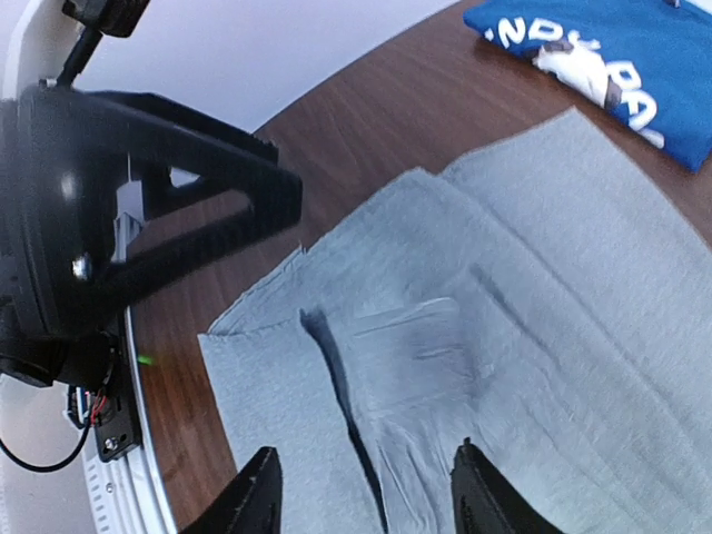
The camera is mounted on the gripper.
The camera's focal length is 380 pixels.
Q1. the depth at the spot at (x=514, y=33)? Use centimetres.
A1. I'd estimate 27.1 centimetres.

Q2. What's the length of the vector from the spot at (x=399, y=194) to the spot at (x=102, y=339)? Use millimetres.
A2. I get 312 millimetres.

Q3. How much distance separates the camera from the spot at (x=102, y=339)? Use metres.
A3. Close to 0.308 metres.

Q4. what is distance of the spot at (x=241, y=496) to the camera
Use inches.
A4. It's about 2.6 inches away.

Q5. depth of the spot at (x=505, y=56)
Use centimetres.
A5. The depth is 30.0 centimetres.

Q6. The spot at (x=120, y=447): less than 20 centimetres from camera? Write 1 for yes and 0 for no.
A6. 0

